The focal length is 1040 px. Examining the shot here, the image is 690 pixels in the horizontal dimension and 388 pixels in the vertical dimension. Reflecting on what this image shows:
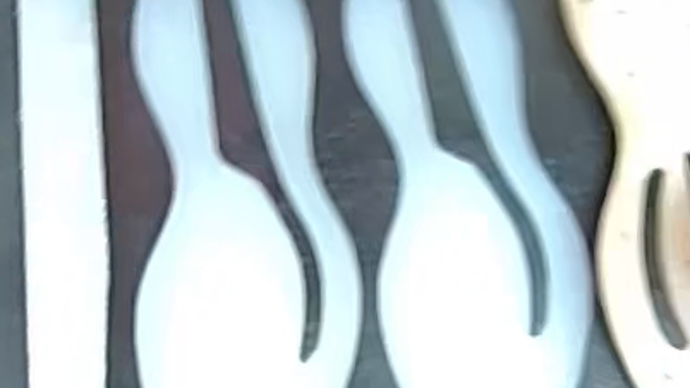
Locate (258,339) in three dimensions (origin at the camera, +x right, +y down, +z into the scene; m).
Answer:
(-0.038, 0.066, 0.475)

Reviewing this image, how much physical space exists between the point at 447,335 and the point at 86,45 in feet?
0.696

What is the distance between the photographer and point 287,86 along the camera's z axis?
1.629 ft

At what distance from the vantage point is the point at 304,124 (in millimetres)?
493

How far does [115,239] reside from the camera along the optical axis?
0.483 metres

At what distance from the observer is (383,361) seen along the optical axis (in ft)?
1.540

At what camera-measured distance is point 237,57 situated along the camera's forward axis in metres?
0.499

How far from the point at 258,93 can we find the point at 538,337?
173 mm

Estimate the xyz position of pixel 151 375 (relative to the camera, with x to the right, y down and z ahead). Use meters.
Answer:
(-0.085, 0.081, 0.472)

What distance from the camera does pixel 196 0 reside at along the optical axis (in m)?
0.504

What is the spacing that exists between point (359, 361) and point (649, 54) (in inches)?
7.63

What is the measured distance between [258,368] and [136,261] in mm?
73

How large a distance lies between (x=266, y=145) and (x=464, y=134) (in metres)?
0.092

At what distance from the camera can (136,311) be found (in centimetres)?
47.9

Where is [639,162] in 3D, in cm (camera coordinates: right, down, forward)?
(13.5, -1.5, 46.6)

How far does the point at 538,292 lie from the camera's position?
47.6cm

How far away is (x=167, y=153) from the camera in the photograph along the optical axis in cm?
49.1
